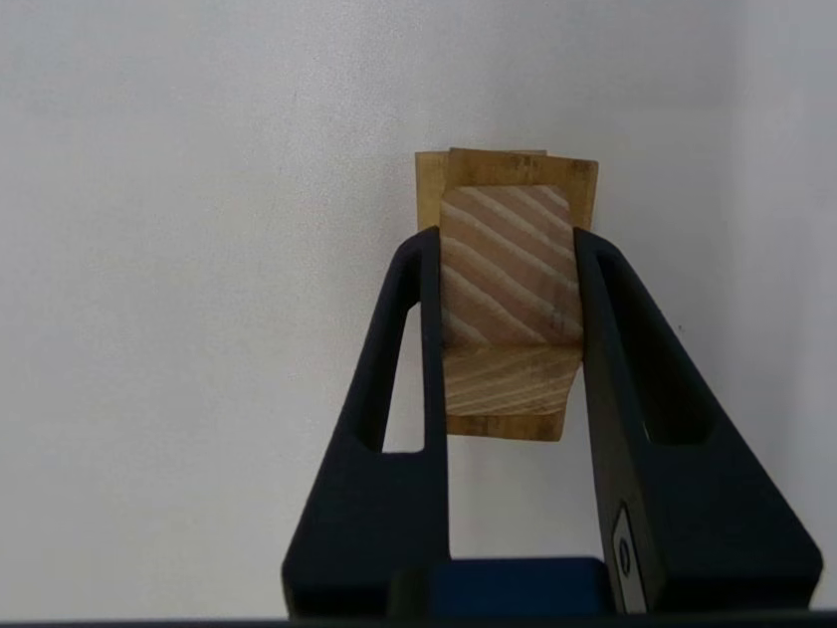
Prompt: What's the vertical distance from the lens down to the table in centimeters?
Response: 16.6 cm.

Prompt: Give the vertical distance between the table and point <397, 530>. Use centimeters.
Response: 10.2 cm.

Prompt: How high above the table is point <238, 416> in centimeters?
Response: 0.0 cm.

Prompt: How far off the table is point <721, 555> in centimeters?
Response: 10.8 cm.

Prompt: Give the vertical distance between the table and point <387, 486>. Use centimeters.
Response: 9.6 cm.

